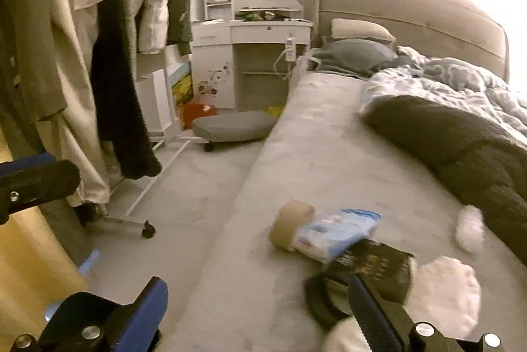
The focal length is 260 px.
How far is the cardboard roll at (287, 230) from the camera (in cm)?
23.5
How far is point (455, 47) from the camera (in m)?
1.111
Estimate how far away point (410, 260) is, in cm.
19.4
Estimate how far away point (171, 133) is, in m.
1.439
